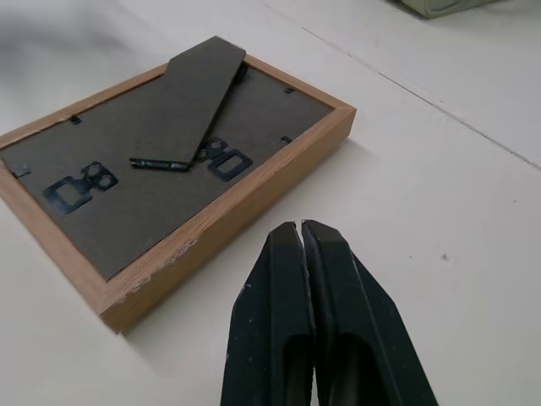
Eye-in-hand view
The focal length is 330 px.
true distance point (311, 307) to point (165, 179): 11.2 cm.
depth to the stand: 18.9 cm.
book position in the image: Not visible.
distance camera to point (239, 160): 16.6 cm.
